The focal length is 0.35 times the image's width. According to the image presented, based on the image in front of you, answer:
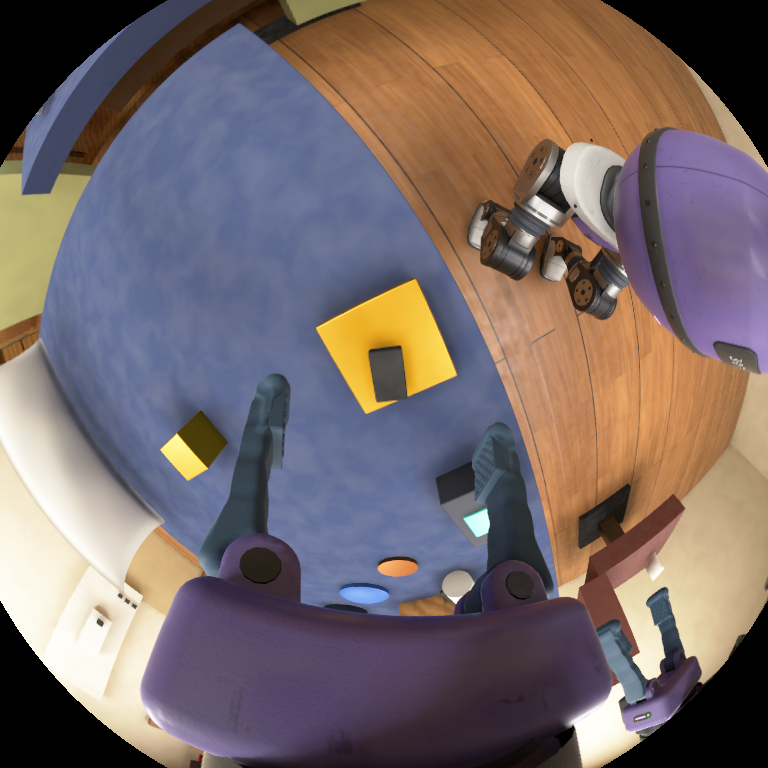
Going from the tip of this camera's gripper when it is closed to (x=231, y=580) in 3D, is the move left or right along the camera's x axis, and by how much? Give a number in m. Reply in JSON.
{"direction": "left", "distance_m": 0.033}

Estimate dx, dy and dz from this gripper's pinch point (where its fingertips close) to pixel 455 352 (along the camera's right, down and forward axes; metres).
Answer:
(0.072, -0.053, 0.133)

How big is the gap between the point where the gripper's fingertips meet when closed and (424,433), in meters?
0.185

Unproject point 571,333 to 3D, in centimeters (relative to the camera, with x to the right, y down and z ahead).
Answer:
(86.6, -23.3, 100.0)

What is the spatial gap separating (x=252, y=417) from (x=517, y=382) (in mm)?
1207

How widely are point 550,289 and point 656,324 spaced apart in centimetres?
89.2

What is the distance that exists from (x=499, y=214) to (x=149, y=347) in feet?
3.028

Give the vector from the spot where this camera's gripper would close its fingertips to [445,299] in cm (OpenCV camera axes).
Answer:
(5.8, -10.2, 11.1)

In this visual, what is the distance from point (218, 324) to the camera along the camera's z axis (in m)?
0.255

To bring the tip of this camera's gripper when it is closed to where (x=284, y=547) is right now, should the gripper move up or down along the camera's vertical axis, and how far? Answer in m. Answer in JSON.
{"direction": "down", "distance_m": 0.017}

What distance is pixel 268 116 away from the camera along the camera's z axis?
158 millimetres

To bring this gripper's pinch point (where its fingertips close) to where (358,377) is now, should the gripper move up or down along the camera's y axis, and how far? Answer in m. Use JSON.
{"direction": "up", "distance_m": 0.026}

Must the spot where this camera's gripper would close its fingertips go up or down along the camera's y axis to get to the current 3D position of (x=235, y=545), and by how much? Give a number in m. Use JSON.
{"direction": "down", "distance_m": 0.016}

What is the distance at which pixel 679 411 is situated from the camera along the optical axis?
1187mm

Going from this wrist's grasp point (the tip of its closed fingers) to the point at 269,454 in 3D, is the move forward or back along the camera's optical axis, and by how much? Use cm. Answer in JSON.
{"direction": "back", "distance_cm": 4.9}

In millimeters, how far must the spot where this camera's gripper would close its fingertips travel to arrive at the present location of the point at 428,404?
165

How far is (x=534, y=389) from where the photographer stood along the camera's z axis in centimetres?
111.9

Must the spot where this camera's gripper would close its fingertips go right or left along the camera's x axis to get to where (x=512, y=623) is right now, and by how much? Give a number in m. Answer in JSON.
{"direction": "right", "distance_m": 0.022}

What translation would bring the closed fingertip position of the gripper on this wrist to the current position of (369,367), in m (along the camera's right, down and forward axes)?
(-0.016, -0.035, 0.111)

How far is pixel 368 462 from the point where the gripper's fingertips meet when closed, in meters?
0.211
